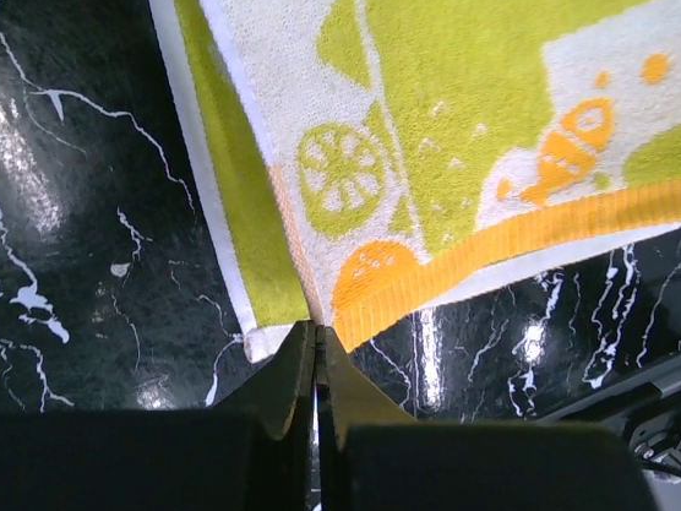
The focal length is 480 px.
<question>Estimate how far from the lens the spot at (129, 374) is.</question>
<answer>7.4in</answer>
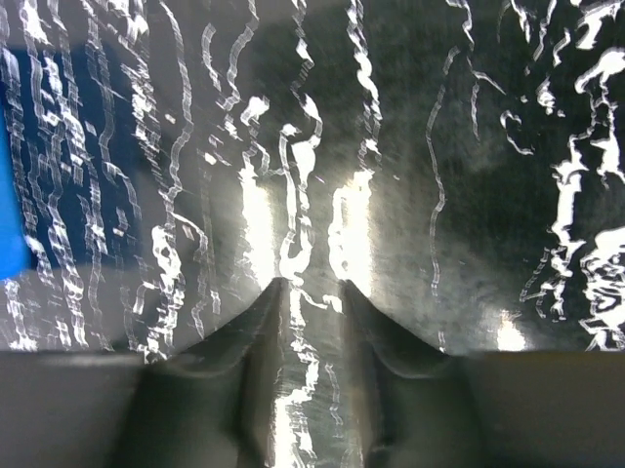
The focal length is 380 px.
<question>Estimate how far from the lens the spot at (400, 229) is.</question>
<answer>8.8in</answer>
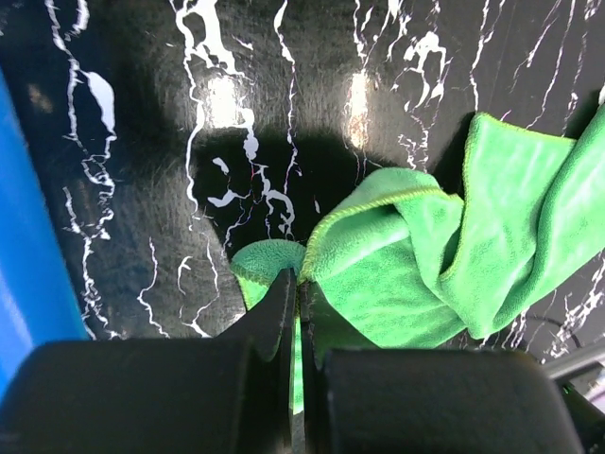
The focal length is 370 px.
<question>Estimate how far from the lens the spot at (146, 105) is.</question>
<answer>7.0in</answer>
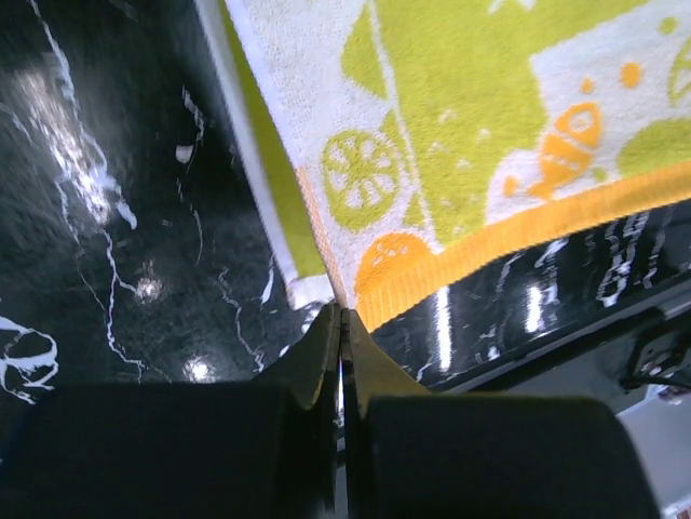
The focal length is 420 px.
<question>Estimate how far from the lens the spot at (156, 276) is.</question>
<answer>7.1in</answer>
